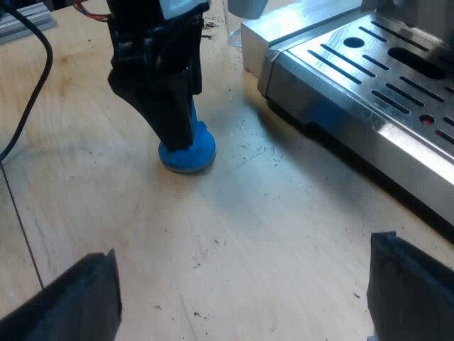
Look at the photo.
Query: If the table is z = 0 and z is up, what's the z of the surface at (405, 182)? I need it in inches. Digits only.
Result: 1.1
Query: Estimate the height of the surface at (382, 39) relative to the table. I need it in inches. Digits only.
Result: 2.4
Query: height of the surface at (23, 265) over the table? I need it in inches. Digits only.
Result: 0.0
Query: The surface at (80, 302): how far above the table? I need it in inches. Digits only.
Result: 7.3
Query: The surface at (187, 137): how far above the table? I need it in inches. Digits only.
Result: 1.9
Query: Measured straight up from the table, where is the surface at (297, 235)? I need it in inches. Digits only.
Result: 0.0
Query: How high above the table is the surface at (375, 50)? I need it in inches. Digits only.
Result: 2.4
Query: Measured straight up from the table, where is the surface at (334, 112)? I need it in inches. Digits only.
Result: 1.7
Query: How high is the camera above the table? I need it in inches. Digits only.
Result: 10.3
